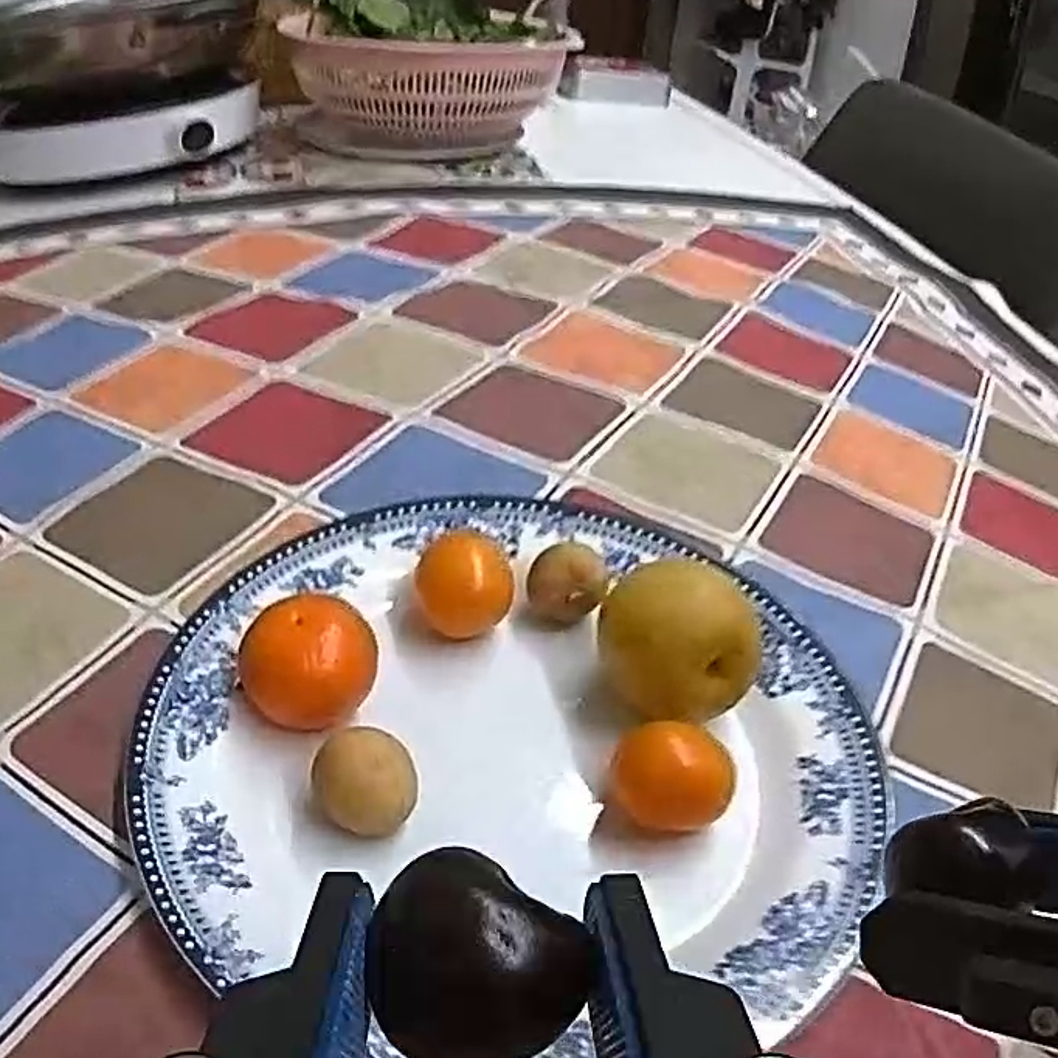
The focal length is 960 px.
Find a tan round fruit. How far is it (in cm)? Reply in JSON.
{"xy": [363, 779], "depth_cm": 24.0}
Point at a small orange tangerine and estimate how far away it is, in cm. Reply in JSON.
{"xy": [467, 576], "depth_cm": 29.2}
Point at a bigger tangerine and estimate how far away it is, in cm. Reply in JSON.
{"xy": [312, 646], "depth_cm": 25.9}
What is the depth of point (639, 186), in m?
0.683
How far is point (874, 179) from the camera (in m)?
0.761
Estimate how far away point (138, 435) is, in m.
0.384
